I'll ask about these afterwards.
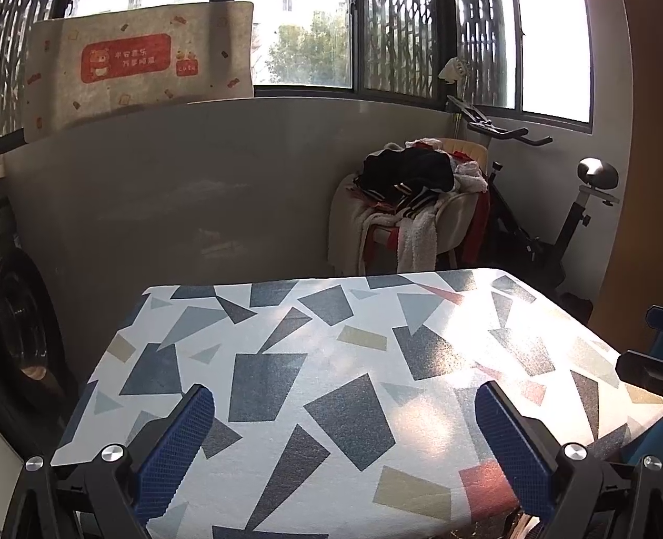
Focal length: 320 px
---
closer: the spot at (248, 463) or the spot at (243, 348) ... the spot at (248, 463)
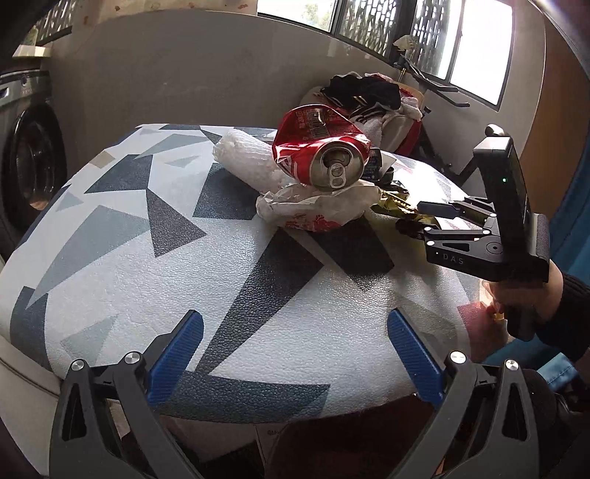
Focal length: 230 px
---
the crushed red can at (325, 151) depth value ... 0.18 meters
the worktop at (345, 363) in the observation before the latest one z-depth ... 0.48 meters
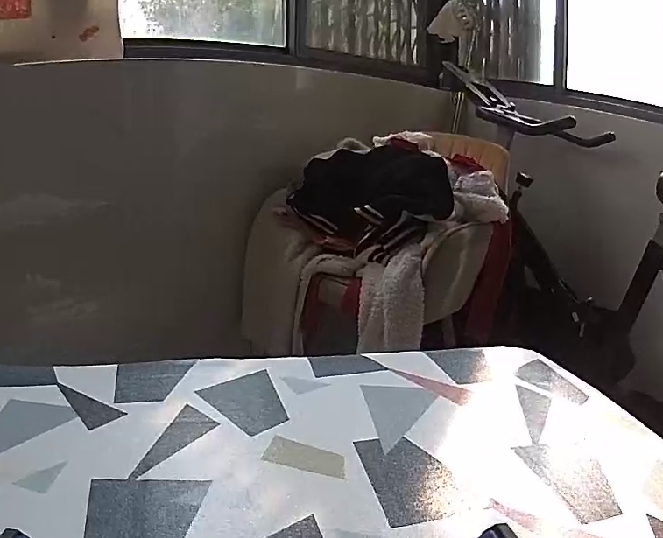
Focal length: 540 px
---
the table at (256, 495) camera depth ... 0.46 meters
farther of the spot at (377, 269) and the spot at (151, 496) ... the spot at (377, 269)
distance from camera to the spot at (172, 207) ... 1.33 meters
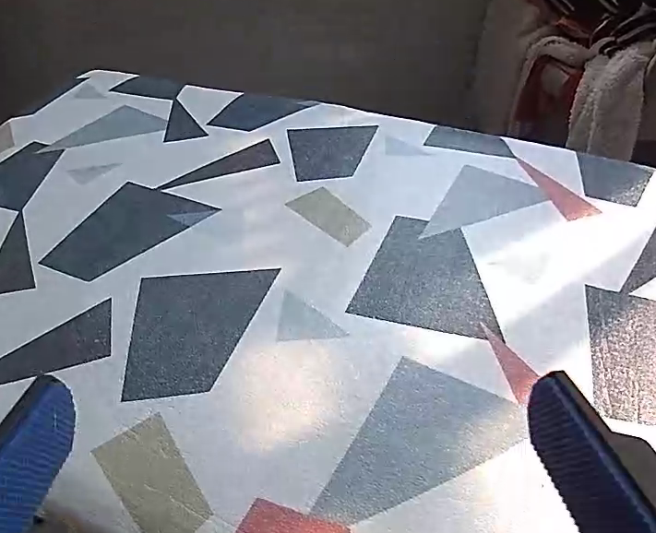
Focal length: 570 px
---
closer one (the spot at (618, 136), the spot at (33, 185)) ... the spot at (33, 185)
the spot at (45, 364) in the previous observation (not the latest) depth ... 1.18 meters
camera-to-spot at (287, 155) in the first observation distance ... 1.30 meters
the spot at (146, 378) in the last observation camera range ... 0.36 meters
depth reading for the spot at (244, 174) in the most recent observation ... 0.57 meters
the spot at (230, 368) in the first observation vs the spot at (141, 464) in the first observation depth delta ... 0.41 meters
